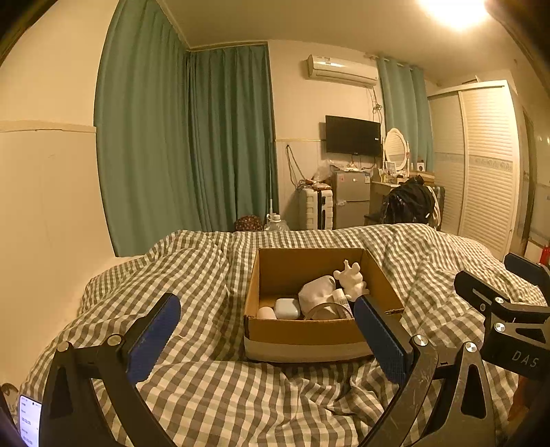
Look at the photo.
- Along the viewing direction, how far away is the cardboard box at (303, 335) (m)? Format: JSON
- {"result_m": 0.23}
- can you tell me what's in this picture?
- a bedroom with green curtains and a bed with checkered bedding, where an open box holding a few mostly white items sits in front of two black gripper arms.
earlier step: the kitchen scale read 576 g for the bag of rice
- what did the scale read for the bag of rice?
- 576 g
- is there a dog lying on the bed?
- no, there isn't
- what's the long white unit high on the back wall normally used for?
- it's an air conditioner, used for cooling a room.
- What's the distance to point (186, 67) from the camera position (m)? Format: JSON
- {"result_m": 1.68}
